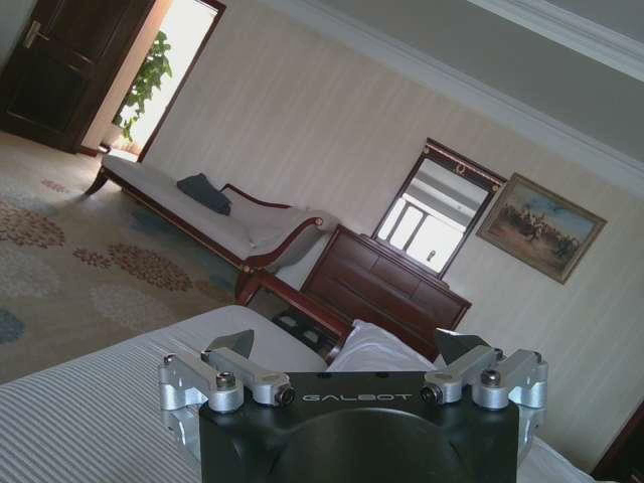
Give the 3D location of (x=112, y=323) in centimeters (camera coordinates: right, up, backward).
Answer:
(-93.6, -33.6, -175.4)

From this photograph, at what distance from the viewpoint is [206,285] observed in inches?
110.12

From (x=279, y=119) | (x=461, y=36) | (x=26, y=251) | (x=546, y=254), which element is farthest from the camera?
(x=279, y=119)

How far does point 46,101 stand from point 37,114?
0.475 ft

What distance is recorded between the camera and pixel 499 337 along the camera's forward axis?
10.678 feet

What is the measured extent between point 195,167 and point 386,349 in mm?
3006

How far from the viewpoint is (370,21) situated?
130.61 inches

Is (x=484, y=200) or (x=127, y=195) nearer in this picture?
(x=484, y=200)

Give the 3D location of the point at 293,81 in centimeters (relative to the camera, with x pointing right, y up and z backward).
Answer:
(-27.2, 150.9, -358.7)

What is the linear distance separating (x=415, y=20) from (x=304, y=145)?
1.313 m

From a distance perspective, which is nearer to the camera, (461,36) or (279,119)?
(461,36)

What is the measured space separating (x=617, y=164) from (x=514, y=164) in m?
0.753

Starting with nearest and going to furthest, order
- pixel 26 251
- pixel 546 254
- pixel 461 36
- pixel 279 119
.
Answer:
pixel 26 251
pixel 461 36
pixel 546 254
pixel 279 119

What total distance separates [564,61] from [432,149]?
3.551 feet

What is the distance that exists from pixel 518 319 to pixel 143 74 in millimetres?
4654

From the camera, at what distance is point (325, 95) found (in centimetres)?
353.5

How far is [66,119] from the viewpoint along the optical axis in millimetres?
3825

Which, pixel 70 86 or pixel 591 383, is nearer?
pixel 591 383

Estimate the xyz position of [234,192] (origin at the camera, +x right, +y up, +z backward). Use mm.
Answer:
(-807, 502, -3632)

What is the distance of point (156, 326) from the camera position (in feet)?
6.337

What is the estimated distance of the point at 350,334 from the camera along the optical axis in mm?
1497

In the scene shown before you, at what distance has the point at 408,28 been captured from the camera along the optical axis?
3.095 metres

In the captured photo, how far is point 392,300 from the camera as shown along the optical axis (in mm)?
2958
